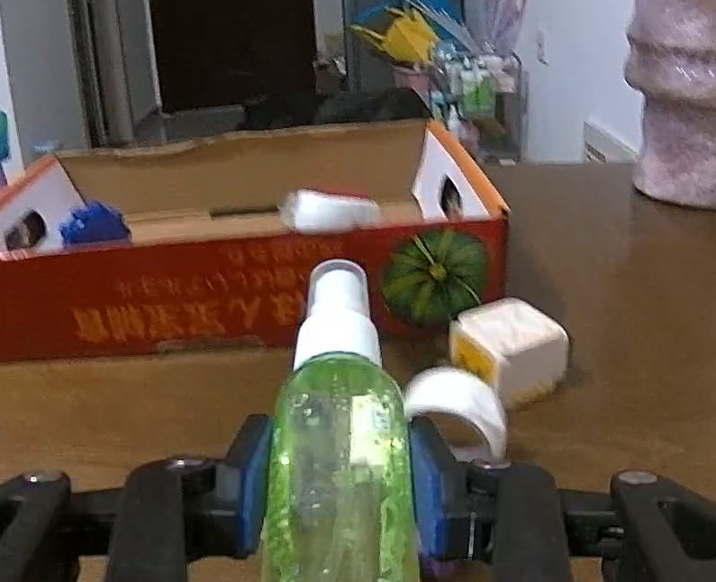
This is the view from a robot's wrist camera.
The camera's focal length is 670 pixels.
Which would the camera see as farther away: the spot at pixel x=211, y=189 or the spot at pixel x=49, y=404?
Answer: the spot at pixel x=211, y=189
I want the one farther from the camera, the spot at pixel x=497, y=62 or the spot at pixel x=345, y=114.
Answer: the spot at pixel x=497, y=62
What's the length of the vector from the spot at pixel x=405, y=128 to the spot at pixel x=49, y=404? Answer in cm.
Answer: 35.3 cm
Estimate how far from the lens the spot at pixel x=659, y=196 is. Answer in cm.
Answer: 55.1 cm
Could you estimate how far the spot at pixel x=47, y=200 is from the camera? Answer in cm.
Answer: 48.8 cm
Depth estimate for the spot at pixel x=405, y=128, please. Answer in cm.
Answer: 53.9 cm
